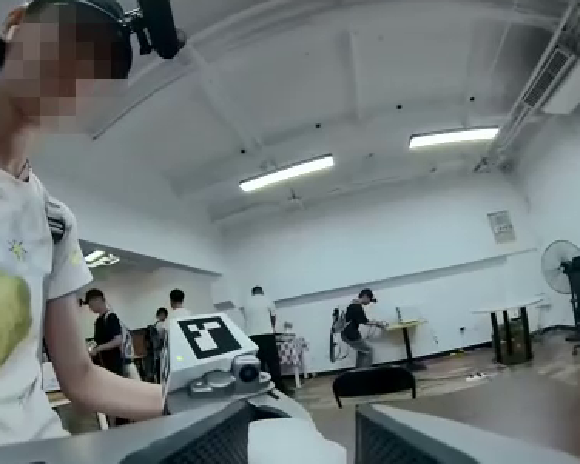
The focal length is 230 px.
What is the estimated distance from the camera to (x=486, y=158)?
9.824ft

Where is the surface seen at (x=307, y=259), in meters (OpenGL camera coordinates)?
(0.290, -0.450, -3.808)

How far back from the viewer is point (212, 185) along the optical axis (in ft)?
11.216

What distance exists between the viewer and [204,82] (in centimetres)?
207.5

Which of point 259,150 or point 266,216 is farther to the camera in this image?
point 266,216

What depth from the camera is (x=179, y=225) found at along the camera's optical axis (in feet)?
10.912

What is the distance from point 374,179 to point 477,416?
11.559 ft

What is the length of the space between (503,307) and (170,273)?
17.196 ft

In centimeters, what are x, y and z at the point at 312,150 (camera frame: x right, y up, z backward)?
(30.1, 114.6, -326.9)

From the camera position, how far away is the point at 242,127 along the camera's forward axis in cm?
271.6

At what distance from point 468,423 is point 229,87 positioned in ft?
9.672

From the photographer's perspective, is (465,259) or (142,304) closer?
(465,259)

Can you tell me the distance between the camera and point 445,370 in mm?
2225

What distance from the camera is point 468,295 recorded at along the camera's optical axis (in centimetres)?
292.9

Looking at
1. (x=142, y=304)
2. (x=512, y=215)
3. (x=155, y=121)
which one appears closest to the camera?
(x=155, y=121)

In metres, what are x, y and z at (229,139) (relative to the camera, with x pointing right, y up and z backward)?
(-0.765, 1.190, -2.948)

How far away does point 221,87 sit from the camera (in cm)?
204.8

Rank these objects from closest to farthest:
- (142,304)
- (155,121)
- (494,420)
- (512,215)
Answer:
(494,420) < (155,121) < (512,215) < (142,304)

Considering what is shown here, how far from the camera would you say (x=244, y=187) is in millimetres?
2904

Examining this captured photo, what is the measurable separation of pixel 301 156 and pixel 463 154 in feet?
8.305

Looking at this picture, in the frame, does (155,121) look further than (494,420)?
Yes

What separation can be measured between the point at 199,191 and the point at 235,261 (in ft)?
4.606

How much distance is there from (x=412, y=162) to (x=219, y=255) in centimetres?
357.1
